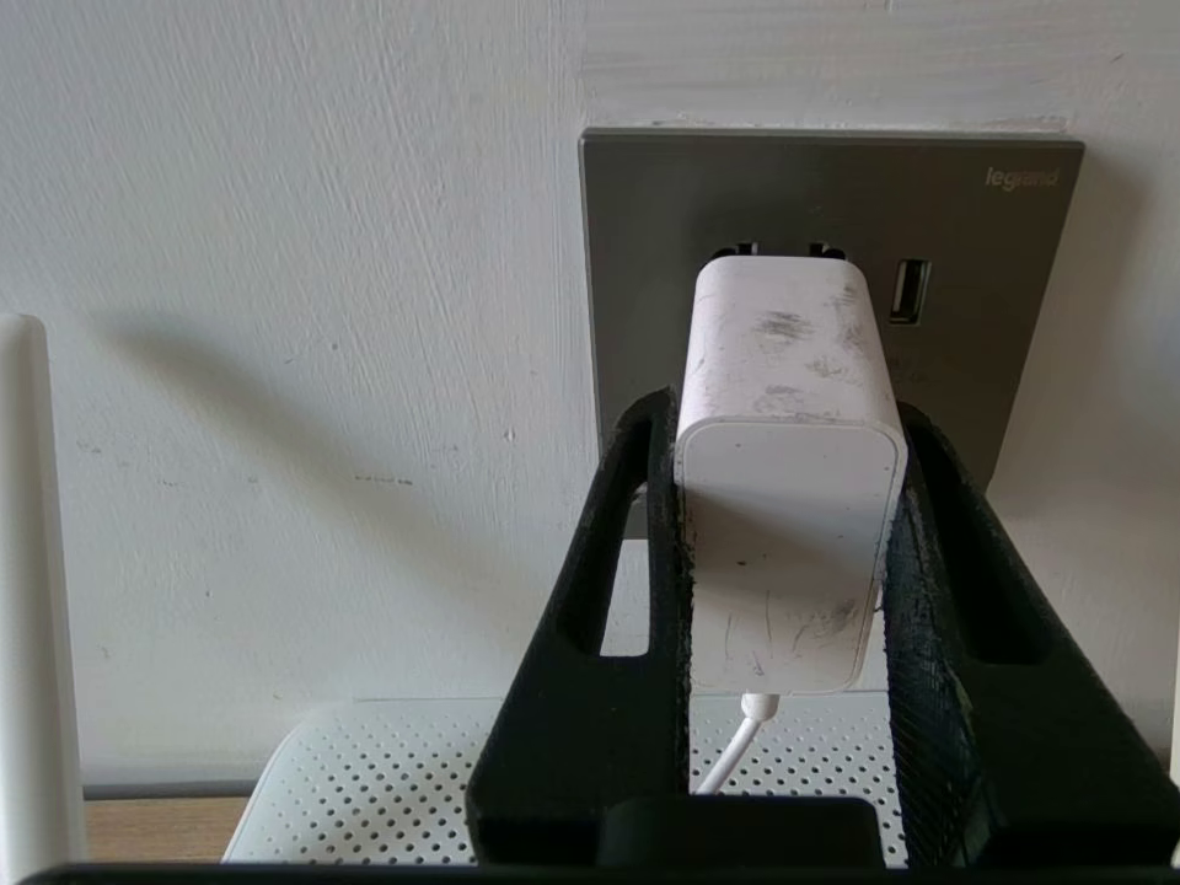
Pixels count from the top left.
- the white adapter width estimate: 2.9 cm
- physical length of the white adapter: 7.1 cm
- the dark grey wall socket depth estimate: 14.5 cm
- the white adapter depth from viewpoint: 10.1 cm
